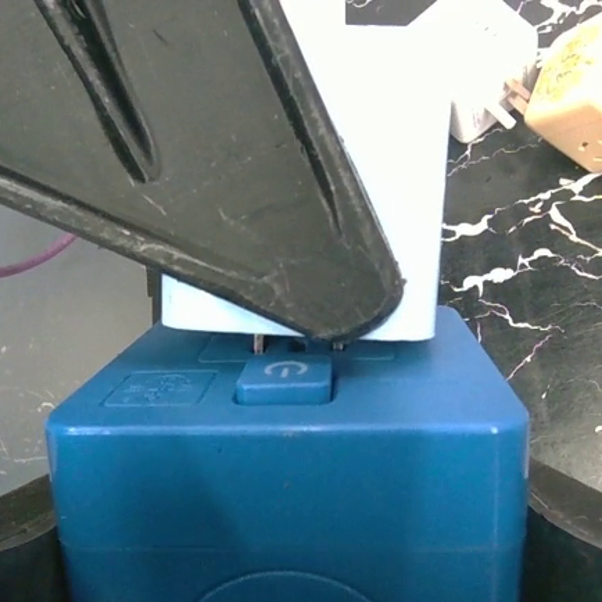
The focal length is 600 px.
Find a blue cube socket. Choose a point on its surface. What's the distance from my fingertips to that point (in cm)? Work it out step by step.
Where the fingertips would meet: at (309, 416), depth ≈ 14.9 cm
Blue cube socket: at (293, 526), depth ≈ 7.3 cm
Ahead = object depth - fingertip depth = 7.3 - 14.9 = -7.6 cm
Right of the fingertips ≈ -0.1 cm
Down from the fingertips ≈ 0.4 cm
Distance = √(ahead² + right² + down²) = √((-7.6)² + (-0.1)² + 0.4²) = 7.6 cm
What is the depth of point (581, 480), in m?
0.312
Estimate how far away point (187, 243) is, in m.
0.077
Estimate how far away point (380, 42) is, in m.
0.077
